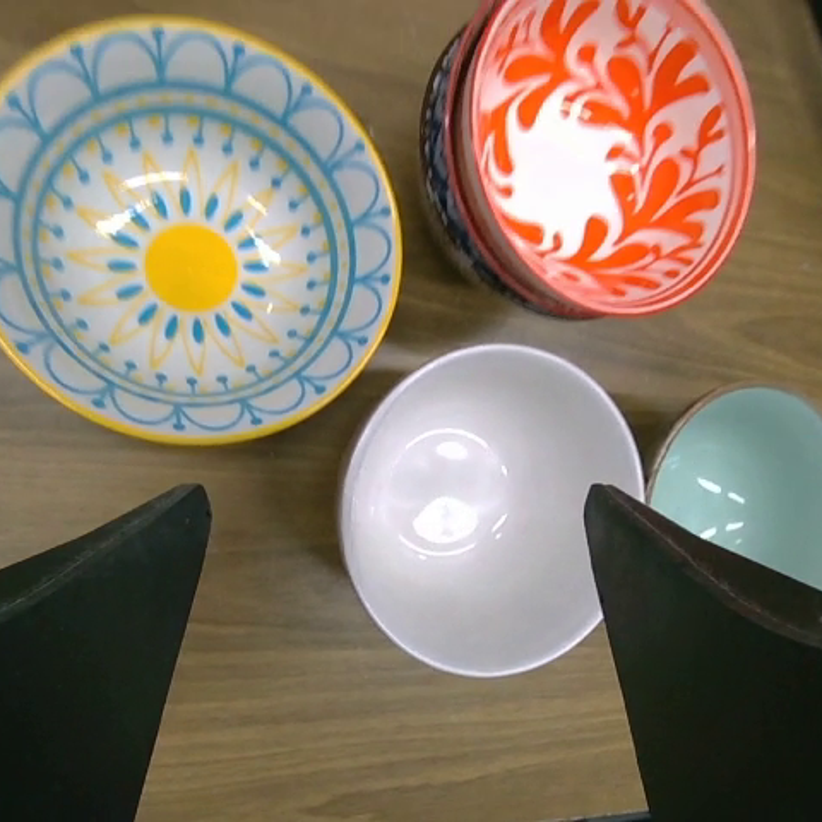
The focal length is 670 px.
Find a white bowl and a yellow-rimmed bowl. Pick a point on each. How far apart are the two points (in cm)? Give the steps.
White bowl: pixel (475, 466), depth ≈ 28.2 cm
Yellow-rimmed bowl: pixel (177, 223), depth ≈ 23.0 cm
Gap in the image plane ≈ 13.8 cm
Depth gap = 28.2 - 23.0 = 5.2 cm
Straight-line distance = √(gap in the image plane² + depth gap²) = √(13.8² + 5.2²) = 14.7 cm
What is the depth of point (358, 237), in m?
0.225
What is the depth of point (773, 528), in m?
0.315
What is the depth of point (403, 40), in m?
0.285
